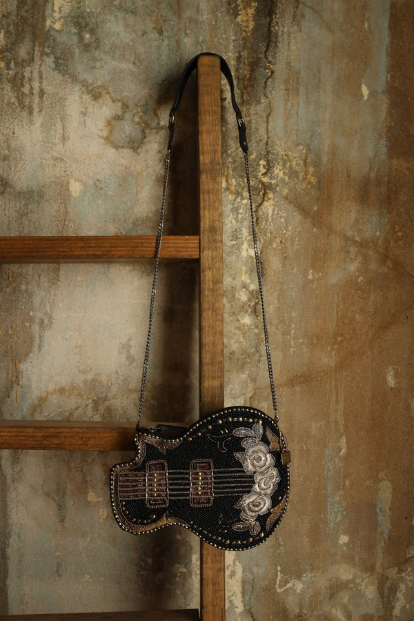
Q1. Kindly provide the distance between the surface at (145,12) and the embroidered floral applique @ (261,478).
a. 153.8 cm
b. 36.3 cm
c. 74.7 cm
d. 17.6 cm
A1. c.

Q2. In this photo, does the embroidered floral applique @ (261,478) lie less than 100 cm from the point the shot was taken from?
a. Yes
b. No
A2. a.

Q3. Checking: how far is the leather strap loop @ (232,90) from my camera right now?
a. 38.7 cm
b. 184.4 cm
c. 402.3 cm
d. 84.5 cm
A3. d.

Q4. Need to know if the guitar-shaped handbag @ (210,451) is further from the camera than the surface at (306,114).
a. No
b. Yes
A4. a.

